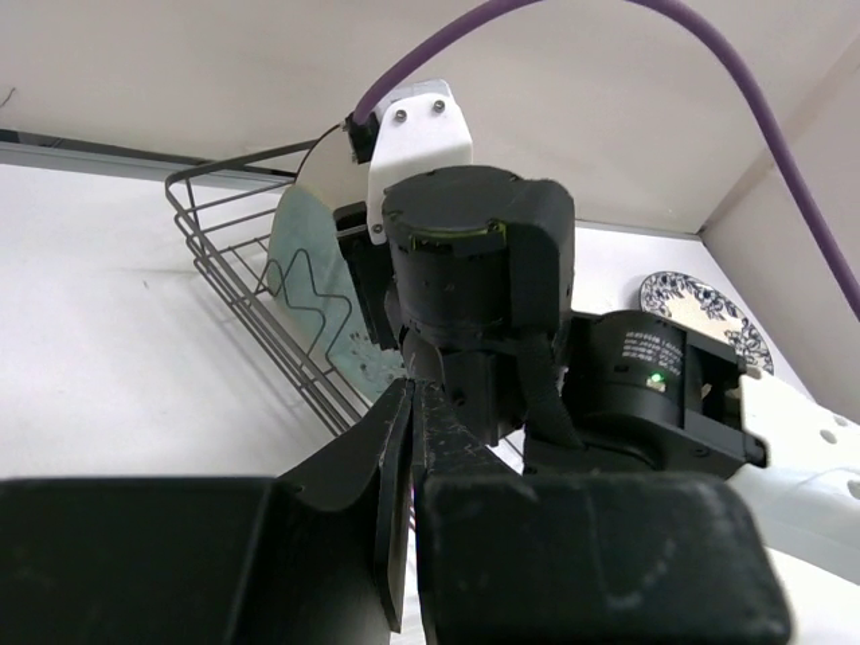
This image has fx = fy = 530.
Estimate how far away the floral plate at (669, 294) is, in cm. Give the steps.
Physical span ≈ 20.5 cm
Edges: (643, 280), (767, 344)
Span in the image = √((767 − 643)² + (344 − 280)²) = 140 px
Distance from the camera = focal length × physical span ÷ span in the image = 530 × 20.5 ÷ 140 = 77.6 cm
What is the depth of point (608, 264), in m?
0.785
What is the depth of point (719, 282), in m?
0.872
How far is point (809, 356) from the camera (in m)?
0.810
